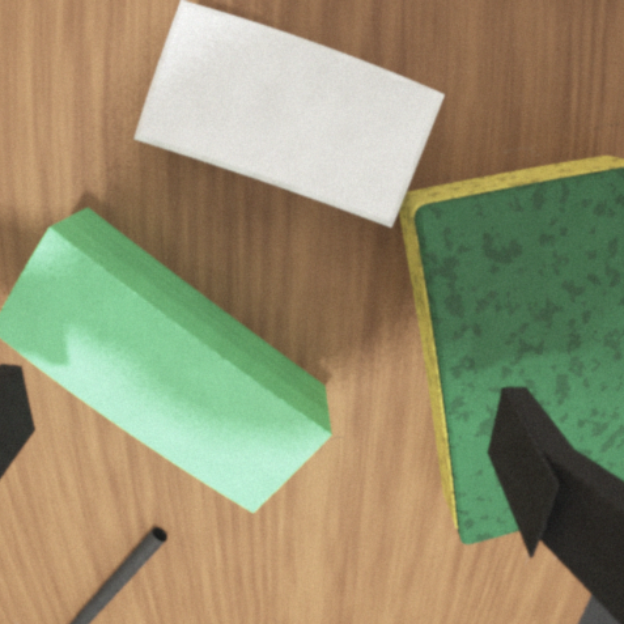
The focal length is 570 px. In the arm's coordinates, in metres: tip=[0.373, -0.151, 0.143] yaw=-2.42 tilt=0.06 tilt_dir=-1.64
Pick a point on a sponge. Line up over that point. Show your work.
Sponge: at (540, 317)
Spot straight below the gripper: (264, 315)
Offset right in the image ≈ 0.072 m
Offset up in the image ≈ 0.012 m
Image right, in the arm's axes = (cos(yaw), sin(yaw)) = (cos(-2.42), sin(-2.42)) = (-0.751, -0.661)
Image up, in the arm's axes = (-sin(yaw), cos(yaw)) = (0.661, -0.751)
Move = offset right * image right + offset up * image up = 0.072 * (-0.751, -0.661) + 0.012 * (0.661, -0.751) = (-0.046, -0.057) m
Goal = tip + move = (0.373, -0.151) + (-0.046, -0.057) = (0.327, -0.208) m
Distance to move = sqrt((-0.046)^2 + (-0.057)^2) = 0.073 m
Lined up before moving (within 0.02 m)? 0.073 >= 0.02, so no
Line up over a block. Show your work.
Block: at (164, 361)
Spot straight below the gripper: (264, 315)
Offset right in the image ≈ -0.025 m
Offset up in the image ≈ -0.002 m
Image right, in the arm's axes = (cos(yaw), sin(yaw)) = (cos(-2.42), sin(-2.42)) = (-0.751, -0.661)
Image up, in the arm's axes = (-sin(yaw), cos(yaw)) = (0.661, -0.751)
Move = offset right * image right + offset up * image up = -0.025 * (-0.751, -0.661) + (-0.002) * (0.661, -0.751) = (0.017, 0.018) m
Goal = tip + move = (0.373, -0.151) + (0.017, 0.018) = (0.390, -0.133) m
Distance to move = sqrt(0.017^2 + 0.018^2) = 0.025 m
Lined up before moving (within 0.02 m)? 0.025 >= 0.02, so no
